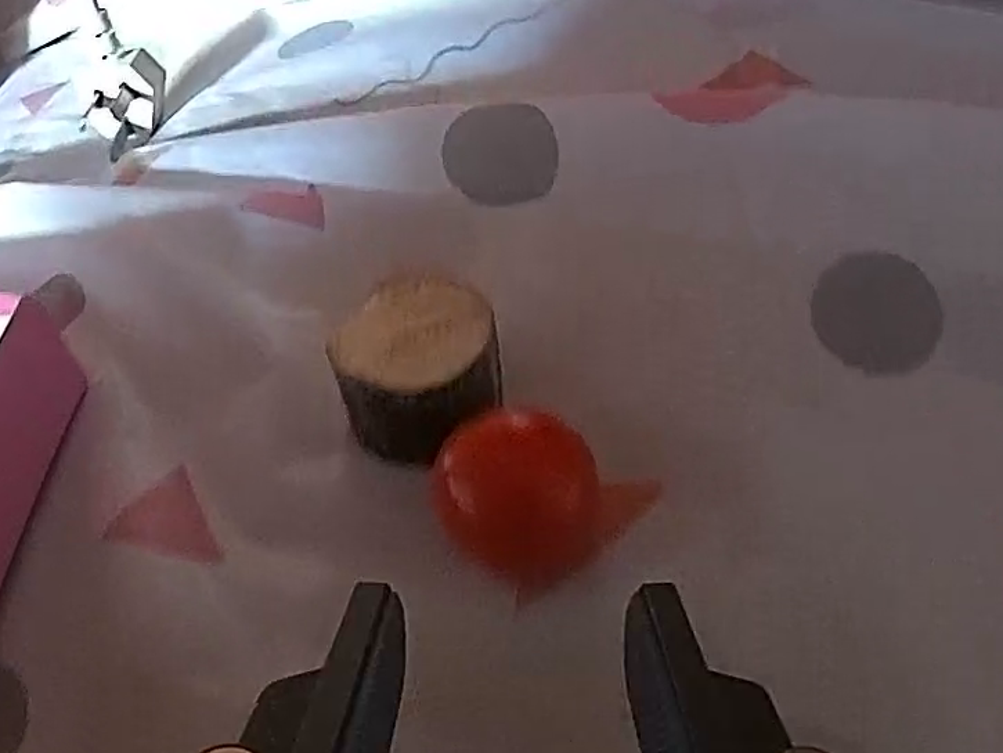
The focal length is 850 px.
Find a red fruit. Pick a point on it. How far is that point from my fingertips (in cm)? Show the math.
Where the fingertips would meet: pixel (520, 612), depth ≈ 12.9 cm
Red fruit: pixel (519, 494), depth ≈ 14.3 cm
Ahead = object depth - fingertip depth = 14.3 - 12.9 = 1.4 cm
Right of the fingertips ≈ 0.0 cm
Down from the fingertips ≈ -1.7 cm
Distance = √(ahead² + right² + down²) = √(1.4² + 0.0² + (-1.7)²) = 2.2 cm
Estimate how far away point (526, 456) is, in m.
0.144
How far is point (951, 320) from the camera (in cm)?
17.3
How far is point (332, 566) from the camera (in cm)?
15.7
